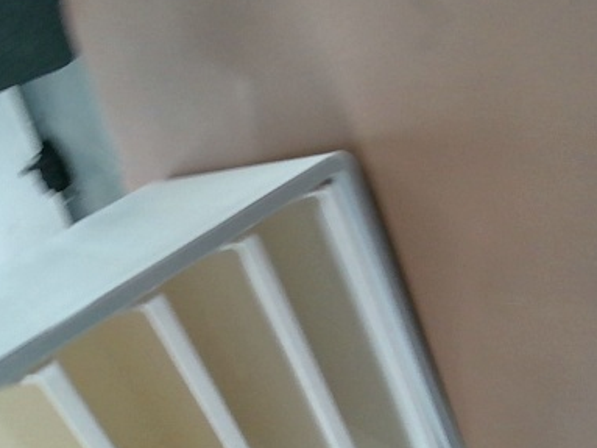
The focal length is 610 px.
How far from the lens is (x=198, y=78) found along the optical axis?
20.31 inches

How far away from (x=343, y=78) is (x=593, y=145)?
15.5 centimetres

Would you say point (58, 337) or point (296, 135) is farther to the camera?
point (296, 135)

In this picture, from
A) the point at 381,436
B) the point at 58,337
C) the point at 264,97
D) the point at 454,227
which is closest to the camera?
the point at 58,337

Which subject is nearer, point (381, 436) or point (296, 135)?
point (296, 135)

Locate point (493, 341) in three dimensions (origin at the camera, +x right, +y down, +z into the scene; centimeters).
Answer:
(12.0, 7.2, 37.2)

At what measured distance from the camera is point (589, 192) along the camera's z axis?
27.8cm

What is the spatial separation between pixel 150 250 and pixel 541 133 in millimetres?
216

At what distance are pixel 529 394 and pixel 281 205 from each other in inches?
7.49

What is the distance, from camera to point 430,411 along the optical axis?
43.9 centimetres

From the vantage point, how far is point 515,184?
30.9 cm

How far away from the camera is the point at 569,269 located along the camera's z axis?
30.4cm

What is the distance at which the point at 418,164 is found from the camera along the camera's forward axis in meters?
0.36

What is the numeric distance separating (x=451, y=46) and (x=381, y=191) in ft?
0.37

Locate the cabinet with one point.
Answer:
(186, 420)

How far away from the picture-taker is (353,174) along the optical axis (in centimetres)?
39.0

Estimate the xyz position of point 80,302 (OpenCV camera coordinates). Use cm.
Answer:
(-11.7, 4.2, 31.5)

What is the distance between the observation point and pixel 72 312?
0.30m
